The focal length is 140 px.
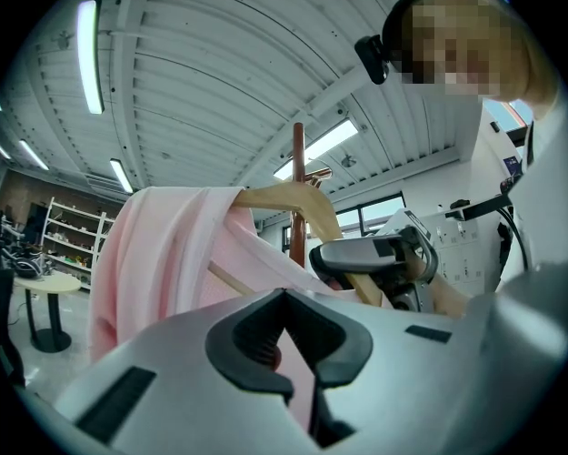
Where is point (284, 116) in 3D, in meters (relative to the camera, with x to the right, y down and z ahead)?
(-0.002, -1.331, 1.375)

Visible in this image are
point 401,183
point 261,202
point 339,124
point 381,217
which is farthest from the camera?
point 381,217

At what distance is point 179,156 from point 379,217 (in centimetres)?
411.4

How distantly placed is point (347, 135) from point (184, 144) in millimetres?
2284

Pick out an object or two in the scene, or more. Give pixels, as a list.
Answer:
- pink cloth (158, 258)

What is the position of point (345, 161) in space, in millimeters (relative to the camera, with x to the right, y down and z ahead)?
(787, -841, 1566)

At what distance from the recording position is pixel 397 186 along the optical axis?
2.176m

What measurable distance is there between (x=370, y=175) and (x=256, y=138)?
2.240 m

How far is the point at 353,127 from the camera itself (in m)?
1.093

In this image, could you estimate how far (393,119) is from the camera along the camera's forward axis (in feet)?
3.876

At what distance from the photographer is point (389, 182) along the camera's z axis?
2.224 meters

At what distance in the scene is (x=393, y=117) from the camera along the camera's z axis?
3.796 feet

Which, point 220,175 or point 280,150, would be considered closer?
point 280,150

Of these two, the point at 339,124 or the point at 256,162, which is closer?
the point at 339,124

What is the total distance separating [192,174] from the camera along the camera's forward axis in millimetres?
2438

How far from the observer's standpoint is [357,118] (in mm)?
1303

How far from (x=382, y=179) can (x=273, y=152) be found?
2.164 meters

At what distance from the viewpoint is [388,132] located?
139.0 centimetres
